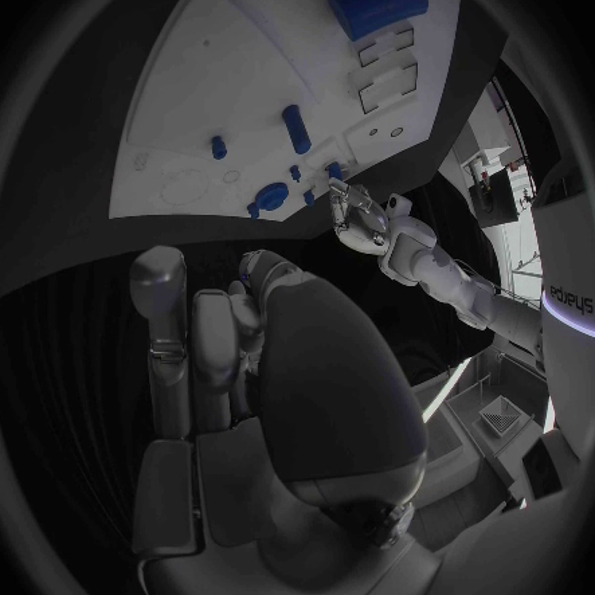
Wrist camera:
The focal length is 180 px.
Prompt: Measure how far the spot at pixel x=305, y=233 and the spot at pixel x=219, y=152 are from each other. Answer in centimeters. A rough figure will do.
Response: 63 centimeters.

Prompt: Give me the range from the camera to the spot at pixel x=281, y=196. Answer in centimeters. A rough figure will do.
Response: 30 centimeters.

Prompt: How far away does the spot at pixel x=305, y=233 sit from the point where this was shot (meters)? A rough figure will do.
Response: 0.75 meters.

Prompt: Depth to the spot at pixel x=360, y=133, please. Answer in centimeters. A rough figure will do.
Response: 21 centimeters.

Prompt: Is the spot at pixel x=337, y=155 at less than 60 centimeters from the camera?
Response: Yes.

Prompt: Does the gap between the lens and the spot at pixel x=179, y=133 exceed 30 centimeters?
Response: No.

